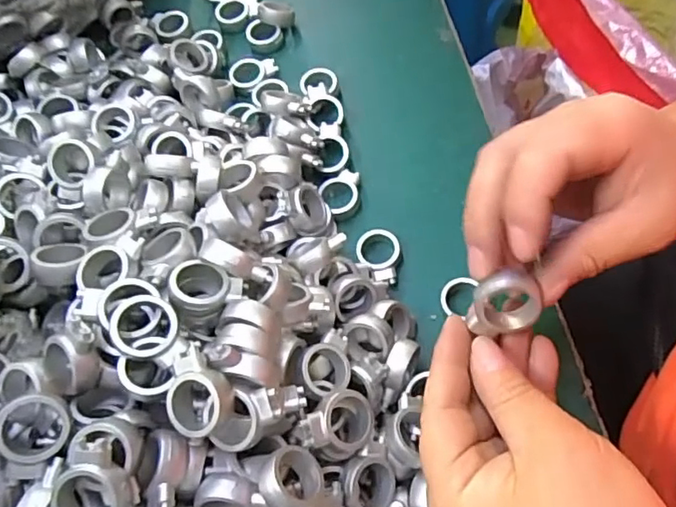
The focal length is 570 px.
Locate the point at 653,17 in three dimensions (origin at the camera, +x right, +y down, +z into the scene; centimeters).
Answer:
(44.7, -33.4, 78.5)

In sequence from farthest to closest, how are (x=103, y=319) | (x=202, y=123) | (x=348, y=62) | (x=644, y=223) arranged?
(x=348, y=62), (x=202, y=123), (x=103, y=319), (x=644, y=223)

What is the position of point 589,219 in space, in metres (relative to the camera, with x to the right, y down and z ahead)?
(0.105, -0.014, 0.232)

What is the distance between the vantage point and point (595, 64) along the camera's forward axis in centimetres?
59.2

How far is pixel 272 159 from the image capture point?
32.4 centimetres

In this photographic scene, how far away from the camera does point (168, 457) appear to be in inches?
9.02

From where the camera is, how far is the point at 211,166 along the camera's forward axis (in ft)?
1.016

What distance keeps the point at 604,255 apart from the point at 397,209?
5.91 inches

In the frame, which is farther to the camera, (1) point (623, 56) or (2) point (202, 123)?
(1) point (623, 56)

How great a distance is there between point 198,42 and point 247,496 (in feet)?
1.021

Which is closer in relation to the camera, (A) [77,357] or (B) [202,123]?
(A) [77,357]

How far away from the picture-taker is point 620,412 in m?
0.472

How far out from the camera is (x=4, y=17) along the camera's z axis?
38.8cm

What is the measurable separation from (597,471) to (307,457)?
4.45 inches

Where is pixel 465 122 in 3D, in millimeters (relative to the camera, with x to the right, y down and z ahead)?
(85, -87, 377)

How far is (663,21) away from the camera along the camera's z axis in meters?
0.784

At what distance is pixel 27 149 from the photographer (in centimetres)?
36.0

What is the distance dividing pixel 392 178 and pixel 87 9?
0.266 meters

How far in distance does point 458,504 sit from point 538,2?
0.613 metres

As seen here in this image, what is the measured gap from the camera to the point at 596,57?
0.585m

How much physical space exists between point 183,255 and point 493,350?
5.72 inches

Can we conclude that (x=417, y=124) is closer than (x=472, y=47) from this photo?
Yes

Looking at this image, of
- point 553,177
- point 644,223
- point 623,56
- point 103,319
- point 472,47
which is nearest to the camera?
point 553,177
